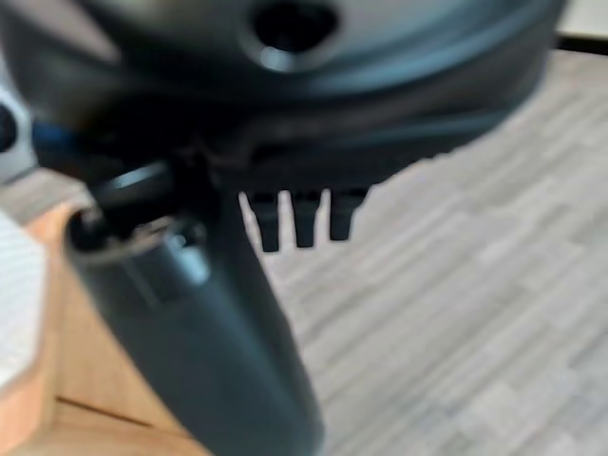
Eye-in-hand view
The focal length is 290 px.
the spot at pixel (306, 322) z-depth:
67 centimeters
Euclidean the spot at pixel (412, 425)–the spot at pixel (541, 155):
76 centimeters
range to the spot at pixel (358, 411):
53 centimeters
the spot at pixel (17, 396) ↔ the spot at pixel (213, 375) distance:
36 centimeters
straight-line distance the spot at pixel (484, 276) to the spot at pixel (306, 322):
40 centimeters
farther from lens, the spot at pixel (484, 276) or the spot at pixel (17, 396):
the spot at pixel (484, 276)
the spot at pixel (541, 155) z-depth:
77 centimeters
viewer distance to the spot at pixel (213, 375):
7 centimeters
